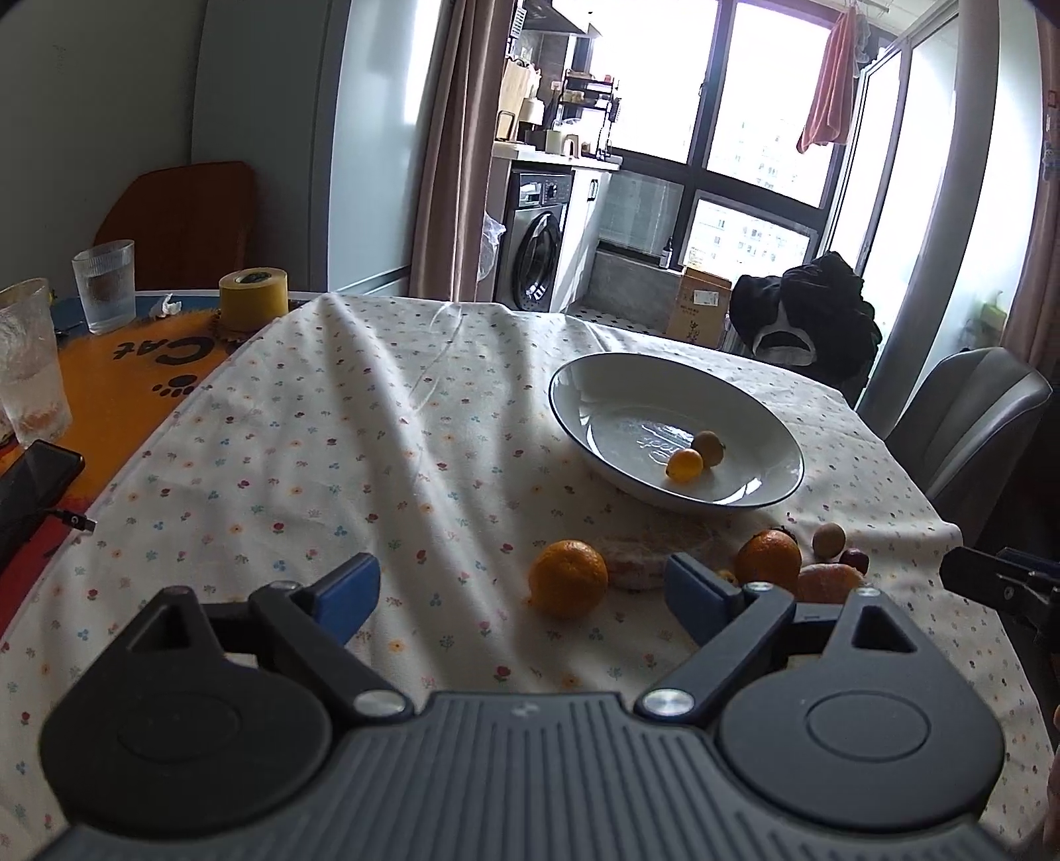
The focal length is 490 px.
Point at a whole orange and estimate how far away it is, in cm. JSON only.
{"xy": [568, 575], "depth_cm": 22.6}
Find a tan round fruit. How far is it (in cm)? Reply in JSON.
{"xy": [708, 446], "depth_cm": 35.0}
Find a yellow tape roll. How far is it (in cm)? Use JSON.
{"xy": [252, 294], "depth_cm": 43.6}
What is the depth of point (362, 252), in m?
1.007
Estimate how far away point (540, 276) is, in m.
2.014
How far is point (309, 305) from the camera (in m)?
0.495
